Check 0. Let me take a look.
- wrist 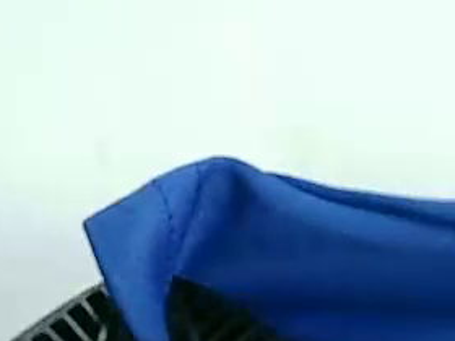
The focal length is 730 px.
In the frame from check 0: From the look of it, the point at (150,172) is 44 centimetres from the camera.
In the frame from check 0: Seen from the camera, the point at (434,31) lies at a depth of 42 centimetres.
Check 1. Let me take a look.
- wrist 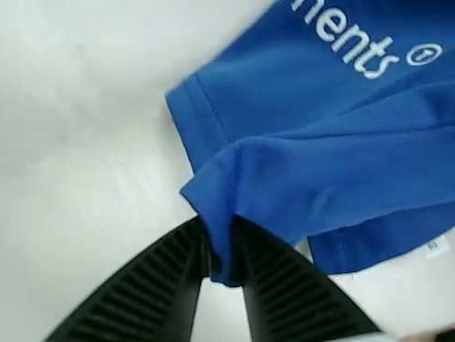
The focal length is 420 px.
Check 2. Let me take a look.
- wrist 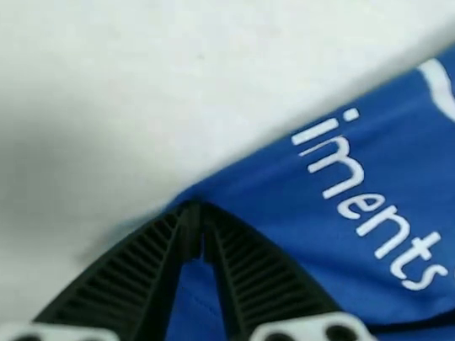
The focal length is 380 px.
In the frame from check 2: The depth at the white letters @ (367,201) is 14 centimetres.
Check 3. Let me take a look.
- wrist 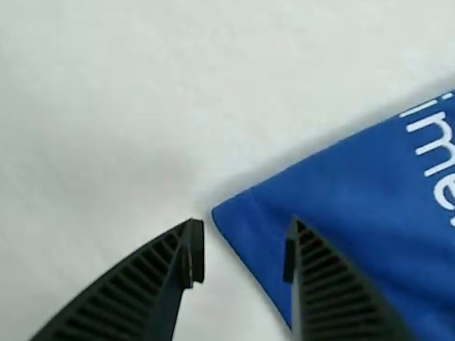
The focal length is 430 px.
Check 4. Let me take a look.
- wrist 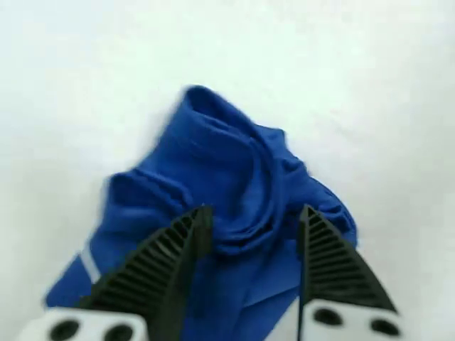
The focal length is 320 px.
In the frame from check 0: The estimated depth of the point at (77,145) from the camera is 46 centimetres.
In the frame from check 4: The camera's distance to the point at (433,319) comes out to 18 centimetres.
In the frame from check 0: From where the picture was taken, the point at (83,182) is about 45 centimetres away.
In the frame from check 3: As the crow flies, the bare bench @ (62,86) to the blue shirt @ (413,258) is 15 centimetres.
